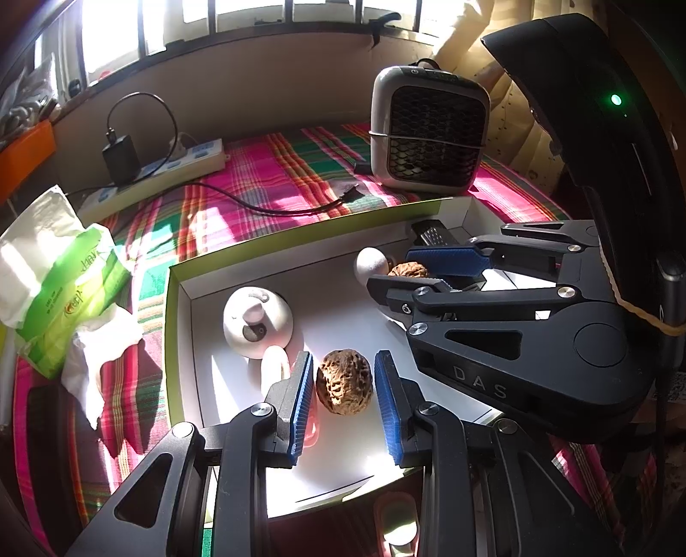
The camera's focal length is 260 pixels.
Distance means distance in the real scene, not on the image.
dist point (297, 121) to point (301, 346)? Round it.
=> 0.48m
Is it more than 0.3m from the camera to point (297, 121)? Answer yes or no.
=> Yes
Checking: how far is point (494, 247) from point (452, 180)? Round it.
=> 0.15m
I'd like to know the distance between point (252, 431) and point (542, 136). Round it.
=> 0.95m
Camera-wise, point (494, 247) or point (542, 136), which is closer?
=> Point (494, 247)
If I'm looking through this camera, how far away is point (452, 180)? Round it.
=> 0.24m
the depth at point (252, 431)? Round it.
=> 0.07m
